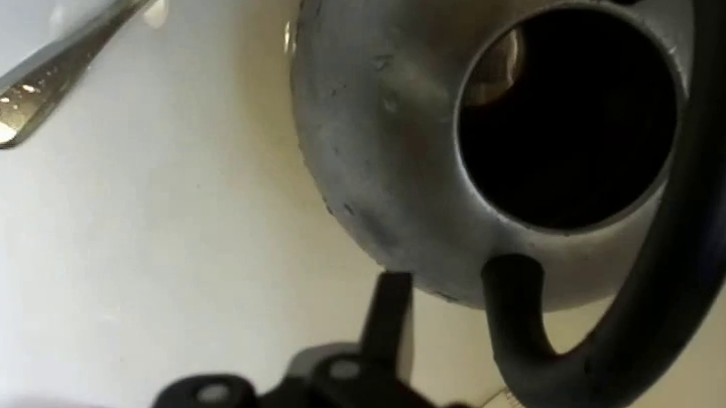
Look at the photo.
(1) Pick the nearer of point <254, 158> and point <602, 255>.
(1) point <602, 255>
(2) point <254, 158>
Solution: 1
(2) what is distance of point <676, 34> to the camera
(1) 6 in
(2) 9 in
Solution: 2
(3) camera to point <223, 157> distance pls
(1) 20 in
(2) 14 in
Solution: 2
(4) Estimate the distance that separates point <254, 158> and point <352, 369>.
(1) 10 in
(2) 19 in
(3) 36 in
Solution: 1
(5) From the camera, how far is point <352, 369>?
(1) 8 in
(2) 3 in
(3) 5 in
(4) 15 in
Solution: 3
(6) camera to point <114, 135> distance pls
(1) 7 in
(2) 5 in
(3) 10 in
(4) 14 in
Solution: 4
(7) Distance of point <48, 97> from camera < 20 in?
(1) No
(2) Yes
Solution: 2
